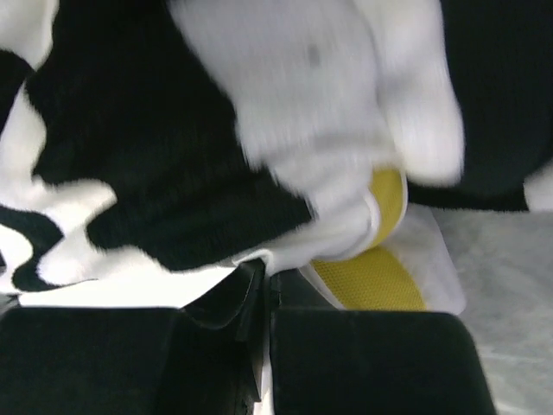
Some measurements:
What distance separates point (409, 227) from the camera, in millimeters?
159 millimeters

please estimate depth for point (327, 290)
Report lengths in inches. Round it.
5 inches

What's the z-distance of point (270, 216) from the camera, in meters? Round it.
0.11 meters

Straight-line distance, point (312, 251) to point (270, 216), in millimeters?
23 millimeters

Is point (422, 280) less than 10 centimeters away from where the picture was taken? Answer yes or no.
No

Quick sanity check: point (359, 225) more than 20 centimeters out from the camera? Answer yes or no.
No

